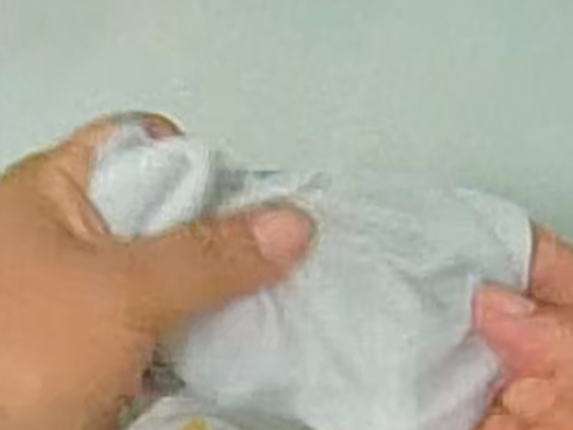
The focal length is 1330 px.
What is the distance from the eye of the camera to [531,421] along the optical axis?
36.2 cm

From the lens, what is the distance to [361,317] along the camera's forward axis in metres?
0.34

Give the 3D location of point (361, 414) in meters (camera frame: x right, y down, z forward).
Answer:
(0.019, 0.051, 0.337)

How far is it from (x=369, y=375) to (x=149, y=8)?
2.195 ft

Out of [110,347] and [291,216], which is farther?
[291,216]

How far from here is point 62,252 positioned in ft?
1.03

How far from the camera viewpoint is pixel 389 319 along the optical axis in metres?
0.34

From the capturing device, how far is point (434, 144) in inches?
36.83

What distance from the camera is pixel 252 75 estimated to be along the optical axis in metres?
0.95

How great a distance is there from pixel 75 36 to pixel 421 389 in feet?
2.17

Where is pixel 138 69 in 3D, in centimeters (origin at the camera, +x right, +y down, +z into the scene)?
(-10.4, -10.2, 93.3)

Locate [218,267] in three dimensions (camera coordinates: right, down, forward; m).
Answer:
(-0.017, 0.013, 0.332)

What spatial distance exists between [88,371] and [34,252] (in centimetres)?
3.2

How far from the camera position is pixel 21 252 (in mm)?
317

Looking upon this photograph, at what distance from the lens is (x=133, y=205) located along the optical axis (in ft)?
1.11

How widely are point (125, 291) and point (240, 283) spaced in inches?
1.45

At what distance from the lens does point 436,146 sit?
36.85 inches

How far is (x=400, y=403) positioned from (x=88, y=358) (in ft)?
0.27

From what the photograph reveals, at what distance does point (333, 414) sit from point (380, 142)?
59.1 cm
